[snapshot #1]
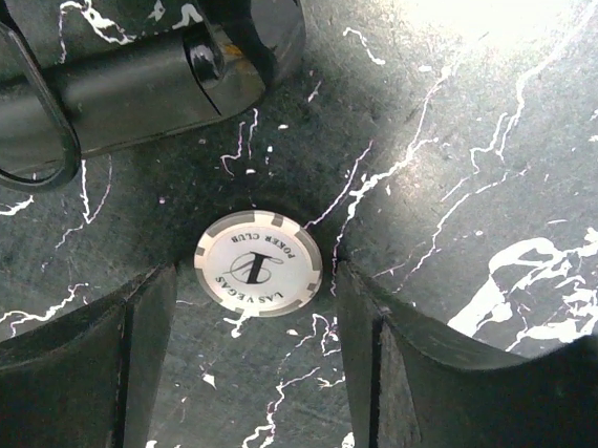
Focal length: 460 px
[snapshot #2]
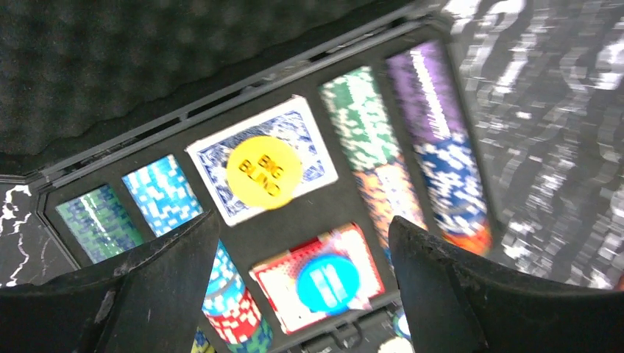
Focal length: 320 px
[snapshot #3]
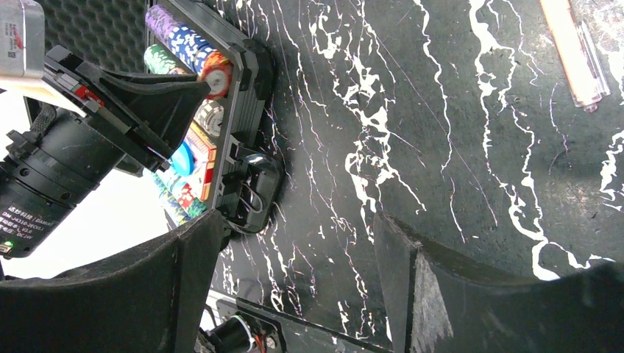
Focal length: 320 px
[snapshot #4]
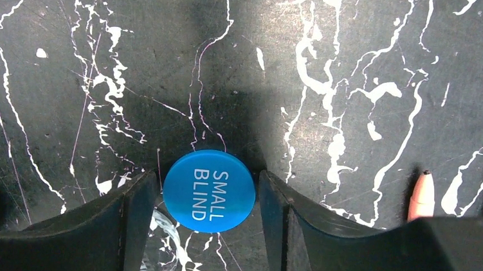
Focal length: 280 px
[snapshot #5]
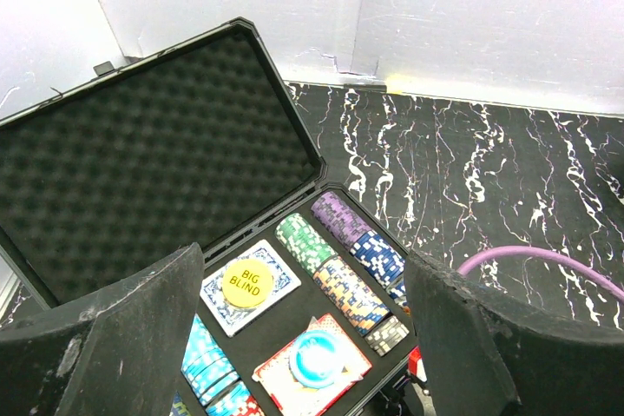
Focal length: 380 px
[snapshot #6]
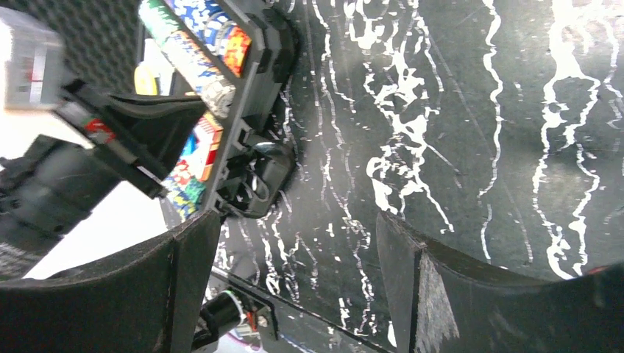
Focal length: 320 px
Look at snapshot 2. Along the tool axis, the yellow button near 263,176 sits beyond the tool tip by 6cm.
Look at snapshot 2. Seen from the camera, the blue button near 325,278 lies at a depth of 24cm.
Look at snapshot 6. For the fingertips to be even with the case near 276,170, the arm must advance 16cm.
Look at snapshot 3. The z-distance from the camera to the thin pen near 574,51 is 18cm.
